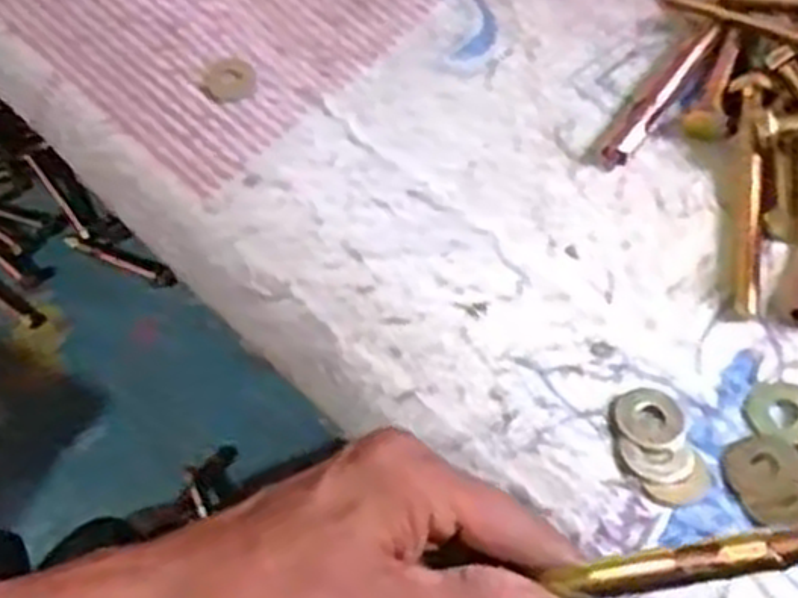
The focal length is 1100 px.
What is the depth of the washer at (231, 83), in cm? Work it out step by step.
Edge pixels: (199, 83), (257, 83)
Actual span ≈ 2.5 cm
Span in pixels = 257 − 199 = 58 px
Distance from the camera = focal length × actual span ÷ span in pixels = 1100 × 2.5 ÷ 58 = 47.4 cm
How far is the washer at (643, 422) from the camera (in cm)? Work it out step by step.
Edge pixels: (609, 418), (685, 418)
Actual span ≈ 2.7 cm
Span in pixels = 685 − 609 = 76 px
Distance from the camera = focal length × actual span ÷ span in pixels = 1100 × 2.7 ÷ 76 = 39.1 cm
